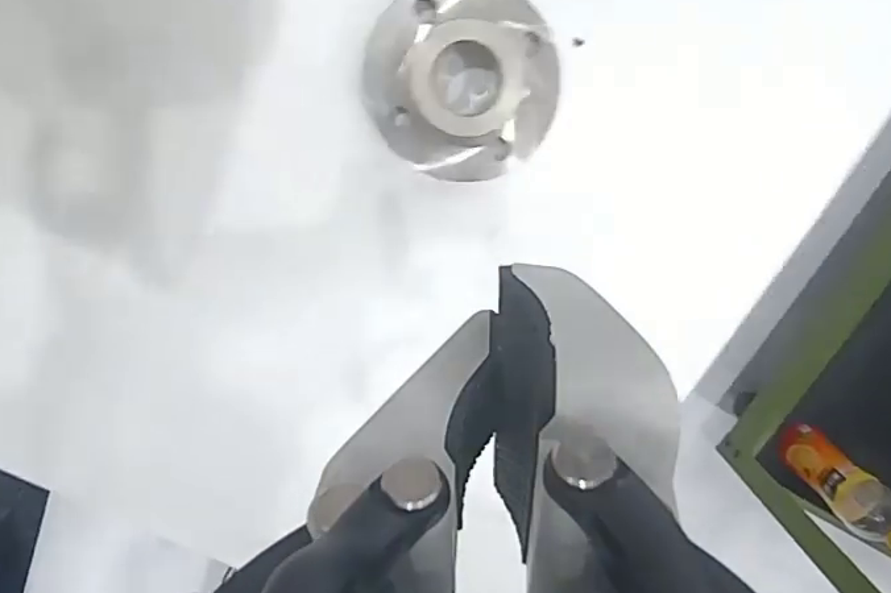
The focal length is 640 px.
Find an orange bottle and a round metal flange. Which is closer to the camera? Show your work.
Orange bottle: pixel (854, 497), depth: about 73.1 cm
Round metal flange: pixel (461, 62), depth: about 16.7 cm
Comparison: 16.7 < 73.1
Answer: round metal flange
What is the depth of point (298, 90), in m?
0.180
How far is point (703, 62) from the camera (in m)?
0.189
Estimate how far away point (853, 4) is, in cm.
18.7
